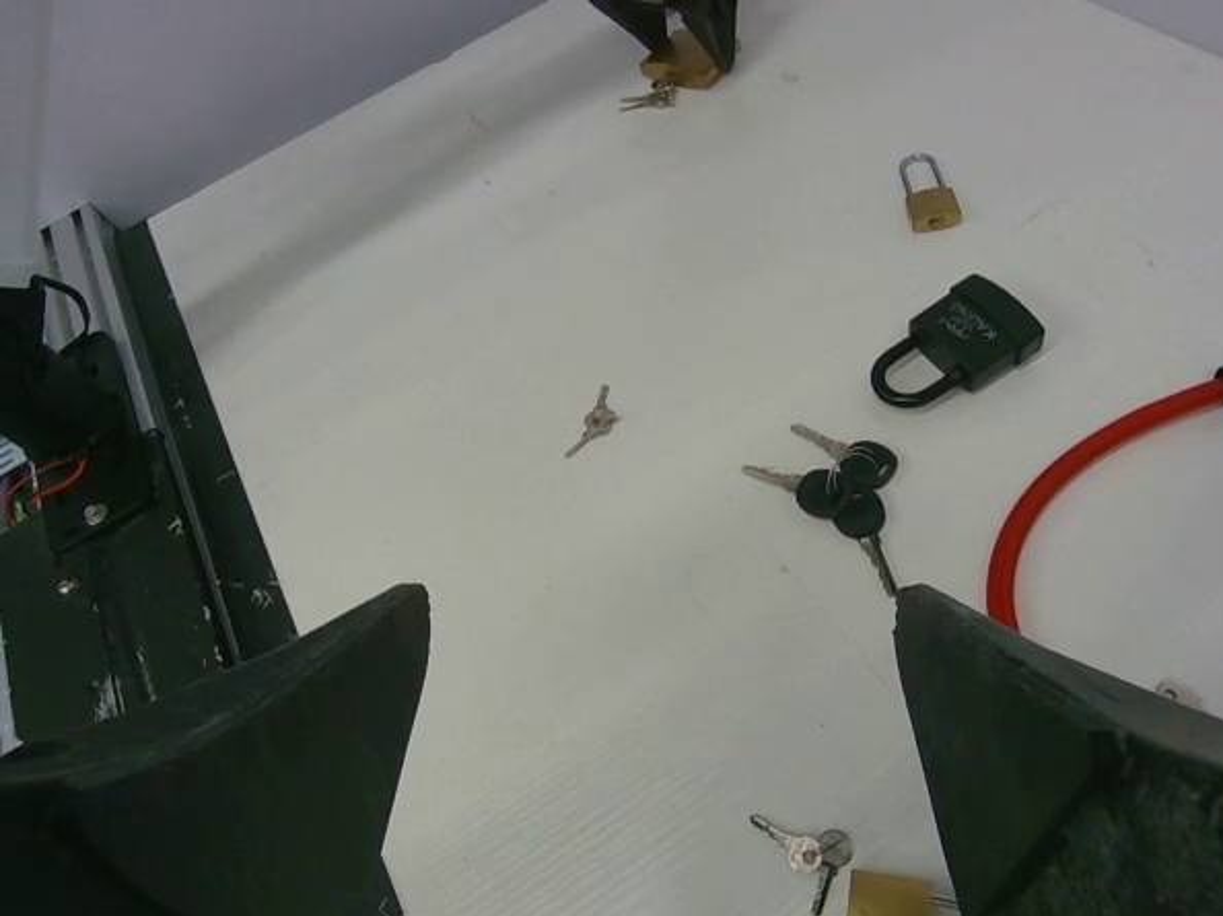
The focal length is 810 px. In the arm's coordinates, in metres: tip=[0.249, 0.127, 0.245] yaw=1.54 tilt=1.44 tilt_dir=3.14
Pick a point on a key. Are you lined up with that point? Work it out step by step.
Key: pixel (834, 844)
Going straight down, the gripper lands at: (776, 836)
Gap right in the image ≈ 0.024 m
Gap up in the image ≈ -0.004 m
Image right, in the arm's axes = (cos(yaw), sin(yaw)) = (cos(1.54), sin(1.54)) = (0.031, 1.000)
Image up, in the arm's axes = (-sin(yaw), cos(yaw)) = (-1.000, 0.031)
Move = gap right · image right + gap up · image up = 0.024 · (0.031, 1.000) + (-0.004) · (-1.000, 0.031) = (0.005, 0.024) m
New position = tip + move = (0.249, 0.127) + (0.005, 0.024) = (0.254, 0.151) m
Length of the move = √(0.005² + 0.024²) = 0.025 m
Lined up (within 0.02 m)? 0.025 ≥ 0.02, so no
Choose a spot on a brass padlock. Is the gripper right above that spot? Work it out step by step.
Brass padlock: pixel (935, 210)
Going straight down, the gripper lands at: (776, 836)
Gap right in the image ≈ 0.125 m
Gap up in the image ≈ 0.360 m
Image right, in the arm's axes = (cos(yaw), sin(yaw)) = (cos(1.54), sin(1.54)) = (0.031, 1.000)
Image up, in the arm's axes = (-sin(yaw), cos(yaw)) = (-1.000, 0.031)
Move = gap right · image right + gap up · image up = 0.125 · (0.031, 1.000) + 0.360 · (-1.000, 0.031) = (-0.356, 0.136) m
New position = tip + move = (0.249, 0.127) + (-0.356, 0.136) = (-0.107, 0.263) m
Length of the move = √((-0.356)² + 0.136²) = 0.381 m
Lined up (within 0.02 m)? 0.381 ≥ 0.02, so no
